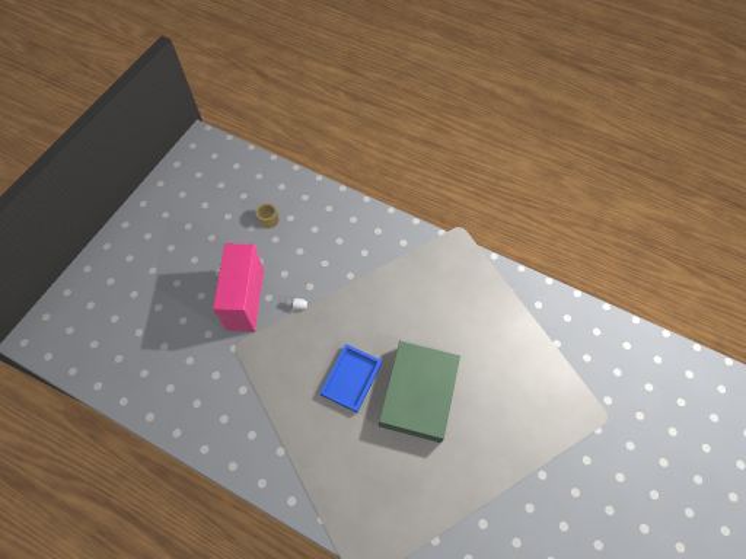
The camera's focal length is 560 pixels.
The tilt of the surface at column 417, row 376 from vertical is 90 degrees.
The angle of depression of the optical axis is 64 degrees.
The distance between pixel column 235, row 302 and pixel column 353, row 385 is 0.22 m.
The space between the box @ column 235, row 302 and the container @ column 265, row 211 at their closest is 0.08 m.
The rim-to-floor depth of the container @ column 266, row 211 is 0.02 m.
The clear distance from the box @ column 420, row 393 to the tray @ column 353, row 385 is 0.02 m.
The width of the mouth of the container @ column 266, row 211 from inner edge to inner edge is 0.03 m.
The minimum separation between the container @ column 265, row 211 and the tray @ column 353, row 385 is 0.26 m.
